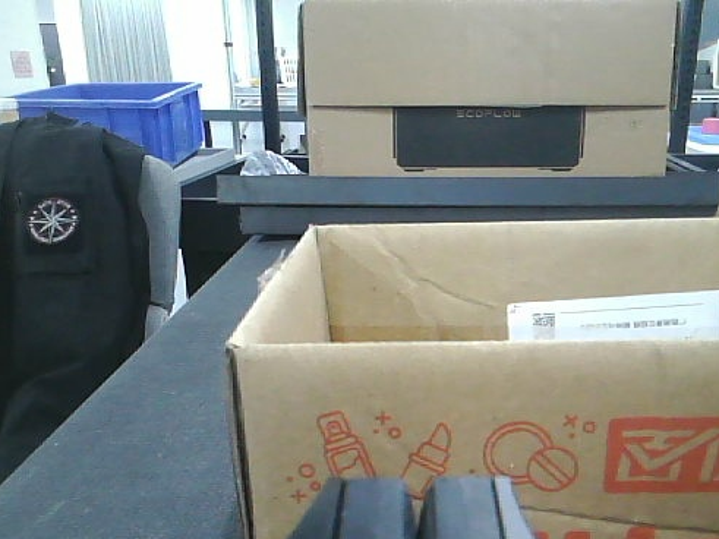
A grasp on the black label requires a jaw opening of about 0.074 m.
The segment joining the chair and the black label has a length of 0.677 m.
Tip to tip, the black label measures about 0.242 m.
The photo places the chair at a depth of 1.083 m.
